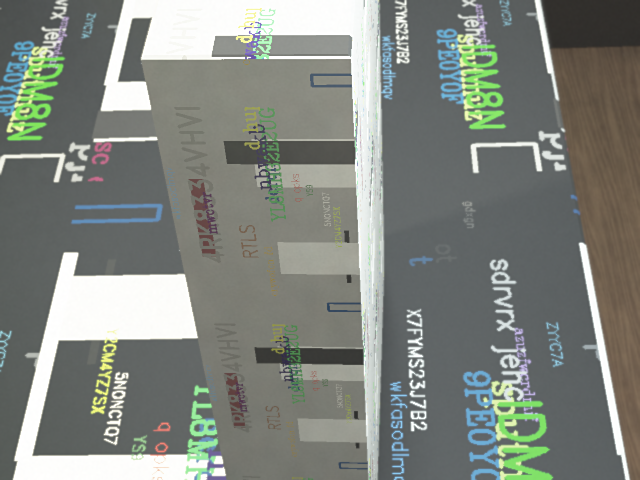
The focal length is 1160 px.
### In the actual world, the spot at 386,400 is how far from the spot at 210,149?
~278 millimetres

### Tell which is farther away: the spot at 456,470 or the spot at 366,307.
The spot at 456,470

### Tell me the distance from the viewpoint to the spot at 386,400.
~558 millimetres

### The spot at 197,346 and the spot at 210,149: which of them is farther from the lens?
The spot at 197,346

